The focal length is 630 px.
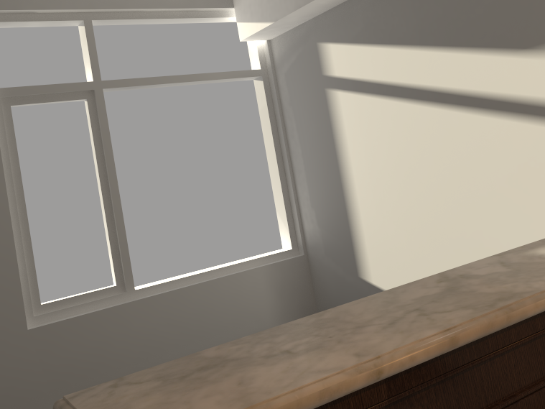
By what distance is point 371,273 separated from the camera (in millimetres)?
4885

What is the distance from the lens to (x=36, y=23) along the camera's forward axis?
4.56 meters

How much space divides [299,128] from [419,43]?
1566 mm

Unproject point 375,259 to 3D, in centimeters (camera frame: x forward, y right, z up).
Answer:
(481, 77, -40)

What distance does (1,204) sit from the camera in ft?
14.1

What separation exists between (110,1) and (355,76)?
1.97 m

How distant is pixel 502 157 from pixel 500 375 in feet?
9.26

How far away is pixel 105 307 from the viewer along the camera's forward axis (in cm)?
470

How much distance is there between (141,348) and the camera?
4.78 meters

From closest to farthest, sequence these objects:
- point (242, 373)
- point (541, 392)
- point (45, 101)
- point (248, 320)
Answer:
point (242, 373), point (541, 392), point (45, 101), point (248, 320)

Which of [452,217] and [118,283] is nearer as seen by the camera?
[452,217]

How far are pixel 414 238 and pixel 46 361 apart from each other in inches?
104

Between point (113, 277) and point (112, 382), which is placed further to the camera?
point (113, 277)

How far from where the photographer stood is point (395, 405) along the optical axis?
943mm

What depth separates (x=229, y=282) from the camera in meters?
5.19

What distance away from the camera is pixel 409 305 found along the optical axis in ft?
3.81

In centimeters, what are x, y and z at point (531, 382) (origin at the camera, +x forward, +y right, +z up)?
(109, 43, -29)

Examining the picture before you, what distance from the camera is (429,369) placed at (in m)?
0.97

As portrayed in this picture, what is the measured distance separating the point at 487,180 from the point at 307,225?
6.58ft

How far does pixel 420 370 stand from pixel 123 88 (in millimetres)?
4347

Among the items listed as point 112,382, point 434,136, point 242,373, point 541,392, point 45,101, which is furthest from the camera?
point 45,101

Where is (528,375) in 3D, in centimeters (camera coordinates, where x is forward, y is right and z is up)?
(109, 42, -28)

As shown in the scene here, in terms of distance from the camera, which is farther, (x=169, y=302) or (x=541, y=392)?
(x=169, y=302)
